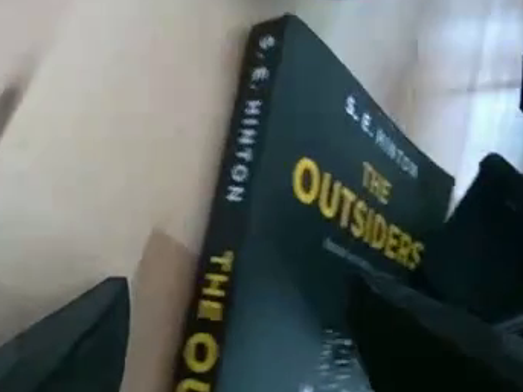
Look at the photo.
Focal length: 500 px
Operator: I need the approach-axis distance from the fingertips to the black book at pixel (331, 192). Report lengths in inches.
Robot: 1.5 inches
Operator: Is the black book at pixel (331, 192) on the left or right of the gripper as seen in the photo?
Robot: right
